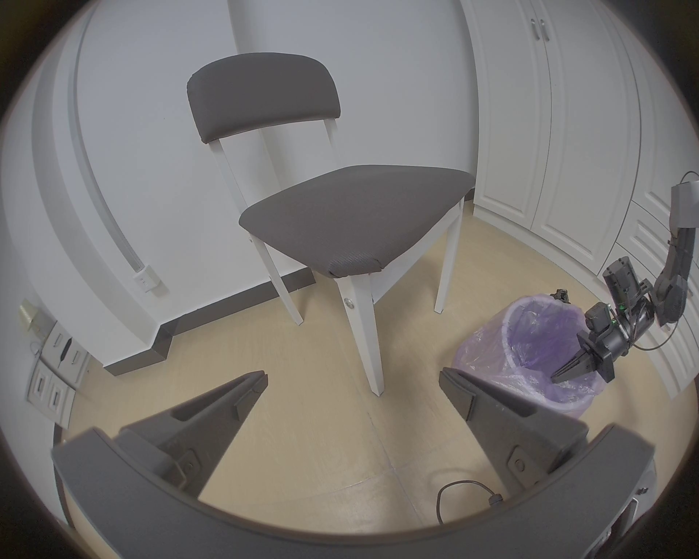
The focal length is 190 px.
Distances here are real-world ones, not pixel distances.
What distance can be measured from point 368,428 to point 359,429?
0.023 metres

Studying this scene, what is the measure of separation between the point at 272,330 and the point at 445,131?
54.68 inches

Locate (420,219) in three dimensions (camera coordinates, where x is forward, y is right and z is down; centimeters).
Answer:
(18.7, 7.5, -6.5)

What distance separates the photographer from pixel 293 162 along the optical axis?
58.6cm

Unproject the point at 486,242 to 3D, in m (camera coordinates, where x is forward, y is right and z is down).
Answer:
(0.834, 0.711, -0.202)

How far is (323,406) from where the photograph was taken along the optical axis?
1.450 feet

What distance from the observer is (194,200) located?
47.3 centimetres

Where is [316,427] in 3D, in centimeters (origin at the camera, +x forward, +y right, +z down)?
(40.1, -8.3, 37.1)

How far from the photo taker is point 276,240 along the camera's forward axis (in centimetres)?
22.2

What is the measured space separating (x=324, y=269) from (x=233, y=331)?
735 millimetres

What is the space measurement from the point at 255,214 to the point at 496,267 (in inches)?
35.37

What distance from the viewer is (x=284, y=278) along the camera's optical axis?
29.75 inches

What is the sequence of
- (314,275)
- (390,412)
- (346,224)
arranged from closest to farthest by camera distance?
(346,224), (390,412), (314,275)

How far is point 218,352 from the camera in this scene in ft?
2.035

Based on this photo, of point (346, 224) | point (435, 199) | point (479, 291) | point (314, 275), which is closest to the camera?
point (346, 224)

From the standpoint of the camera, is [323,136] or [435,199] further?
[323,136]

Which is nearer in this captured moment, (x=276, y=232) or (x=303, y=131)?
(x=276, y=232)

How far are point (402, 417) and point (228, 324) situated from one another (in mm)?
750

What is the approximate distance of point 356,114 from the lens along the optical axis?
696 mm

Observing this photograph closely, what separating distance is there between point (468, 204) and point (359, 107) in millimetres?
1007

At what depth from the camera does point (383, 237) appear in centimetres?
16.6

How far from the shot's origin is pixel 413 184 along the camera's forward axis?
27.3 centimetres
